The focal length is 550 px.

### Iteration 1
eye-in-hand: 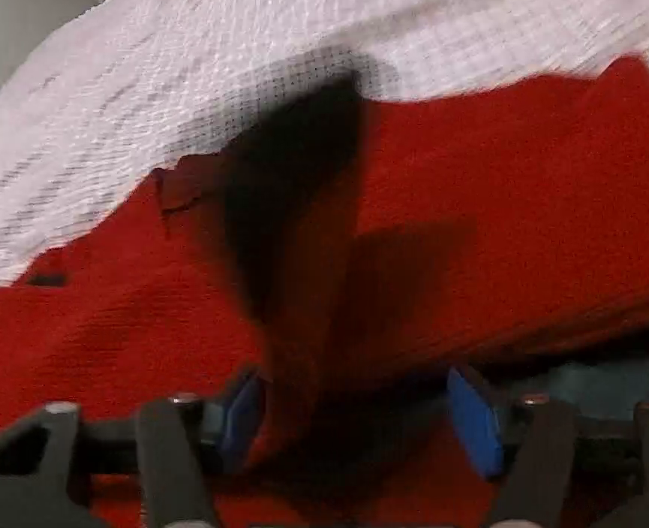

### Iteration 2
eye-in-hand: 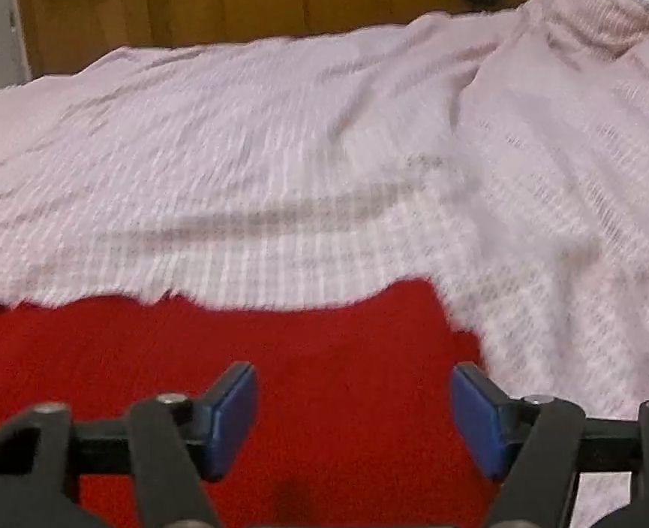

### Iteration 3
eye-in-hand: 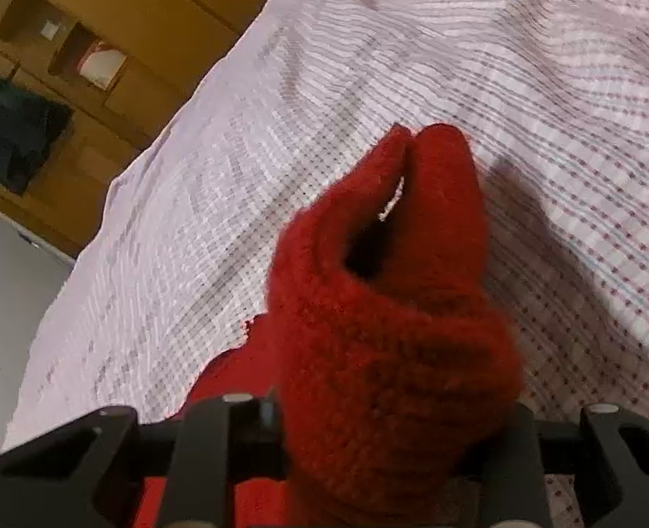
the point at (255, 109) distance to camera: 62 cm
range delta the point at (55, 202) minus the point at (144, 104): 60 cm
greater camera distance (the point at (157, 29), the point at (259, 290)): the point at (157, 29)
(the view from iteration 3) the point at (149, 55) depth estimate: 243 cm
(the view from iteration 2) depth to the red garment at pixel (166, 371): 28 cm
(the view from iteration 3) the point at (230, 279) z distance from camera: 41 cm
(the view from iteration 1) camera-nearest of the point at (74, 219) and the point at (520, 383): the point at (520, 383)
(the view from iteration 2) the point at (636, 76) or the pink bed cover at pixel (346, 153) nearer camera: the pink bed cover at pixel (346, 153)
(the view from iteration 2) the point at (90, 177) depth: 57 cm
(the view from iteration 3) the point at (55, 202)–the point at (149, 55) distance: 137 cm
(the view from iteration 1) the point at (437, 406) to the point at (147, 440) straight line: 12 cm
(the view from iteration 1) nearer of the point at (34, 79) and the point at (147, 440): the point at (147, 440)
